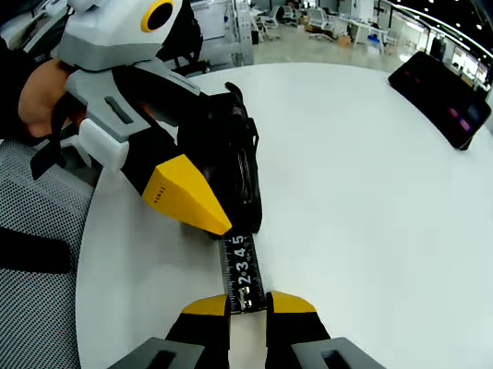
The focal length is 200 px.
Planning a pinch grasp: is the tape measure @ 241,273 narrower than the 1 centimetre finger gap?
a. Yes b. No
b. No
